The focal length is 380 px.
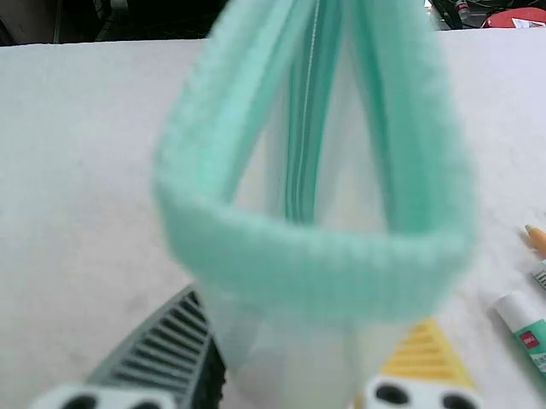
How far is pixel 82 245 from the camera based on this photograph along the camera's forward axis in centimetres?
26.6

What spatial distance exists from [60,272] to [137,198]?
0.235ft

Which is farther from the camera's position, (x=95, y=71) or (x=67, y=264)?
(x=95, y=71)

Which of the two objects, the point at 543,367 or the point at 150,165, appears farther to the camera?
the point at 150,165

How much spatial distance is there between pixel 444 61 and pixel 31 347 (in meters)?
0.442

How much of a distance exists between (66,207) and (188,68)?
0.183m

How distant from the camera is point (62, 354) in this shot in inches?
8.81

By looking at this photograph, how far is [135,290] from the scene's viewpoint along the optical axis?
24.9 cm

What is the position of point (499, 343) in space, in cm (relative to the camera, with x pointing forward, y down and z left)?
(24.3, 8.7, -14.2)

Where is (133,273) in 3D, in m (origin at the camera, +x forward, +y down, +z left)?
(0.256, 0.045, 0.093)

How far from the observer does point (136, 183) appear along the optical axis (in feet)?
0.984

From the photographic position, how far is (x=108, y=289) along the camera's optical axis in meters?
0.249

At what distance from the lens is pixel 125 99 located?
0.355 metres

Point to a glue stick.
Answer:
(522, 320)

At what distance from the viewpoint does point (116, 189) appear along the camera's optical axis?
0.296 metres

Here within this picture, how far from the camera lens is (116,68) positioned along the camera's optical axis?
38.0 centimetres

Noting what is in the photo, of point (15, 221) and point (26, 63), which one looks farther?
point (26, 63)

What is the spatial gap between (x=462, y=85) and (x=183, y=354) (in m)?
0.409
